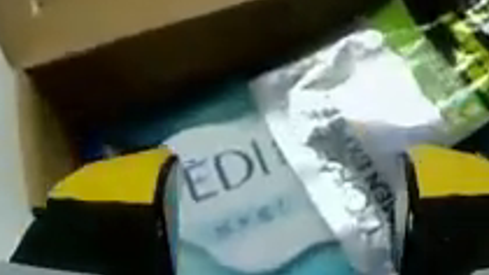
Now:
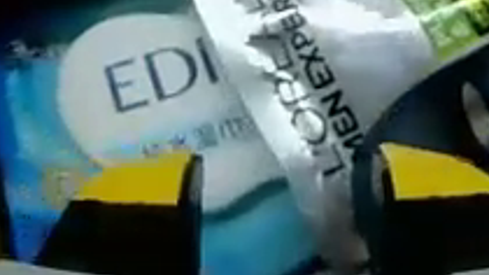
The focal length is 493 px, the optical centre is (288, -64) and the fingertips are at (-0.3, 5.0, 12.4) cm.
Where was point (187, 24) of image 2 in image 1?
[244, 129]
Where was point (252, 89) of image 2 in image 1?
[312, 179]
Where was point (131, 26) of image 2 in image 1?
[201, 135]
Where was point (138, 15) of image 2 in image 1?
[206, 125]
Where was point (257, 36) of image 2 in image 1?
[312, 138]
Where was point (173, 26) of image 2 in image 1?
[235, 132]
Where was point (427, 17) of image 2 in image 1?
[444, 103]
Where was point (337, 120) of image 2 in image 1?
[376, 192]
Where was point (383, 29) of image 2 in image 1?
[409, 120]
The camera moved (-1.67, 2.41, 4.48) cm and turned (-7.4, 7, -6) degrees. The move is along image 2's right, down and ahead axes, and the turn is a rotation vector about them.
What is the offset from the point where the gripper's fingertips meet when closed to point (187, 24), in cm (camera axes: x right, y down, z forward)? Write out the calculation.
Same point in image 1: (244, 129)
Lens distortion: too large to triangulate
Depth by eye ~ 16.3 cm
Right of the camera = (x - centre x) * depth / focal length = (187 - 288) * 16.3 / 493 = -3.3 cm
Down from the camera = (y - centre y) * depth / focal length = (24 - (-64)) * 16.3 / 493 = 2.9 cm
From the fingertips = (right, down, depth) - fingertips = (-3.3, 2.9, 16.3) - (-0.3, 5.0, 12.4) = (-3.0, -2.1, 3.9) cm
Between the fingers? no
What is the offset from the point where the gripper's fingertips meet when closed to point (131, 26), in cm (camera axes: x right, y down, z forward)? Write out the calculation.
Same point in image 1: (201, 135)
Lens distortion: too large to triangulate
Depth by eye ~ 16.1 cm
Right of the camera ~ -5.4 cm
Down from the camera ~ 3.1 cm
From the fingertips = (right, down, depth) - fingertips = (-5.4, 3.1, 16.1) - (-0.3, 5.0, 12.4) = (-5.1, -1.9, 3.7) cm
Between the fingers? no
